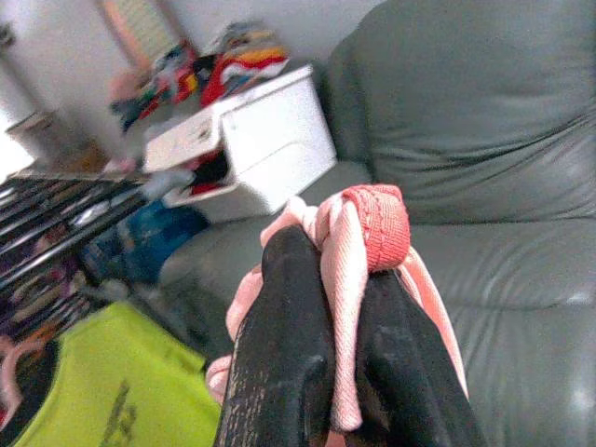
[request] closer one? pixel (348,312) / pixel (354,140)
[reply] pixel (348,312)
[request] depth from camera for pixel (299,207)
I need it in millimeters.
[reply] 95
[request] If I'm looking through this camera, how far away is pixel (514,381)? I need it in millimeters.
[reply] 486
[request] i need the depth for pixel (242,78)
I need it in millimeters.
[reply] 1208
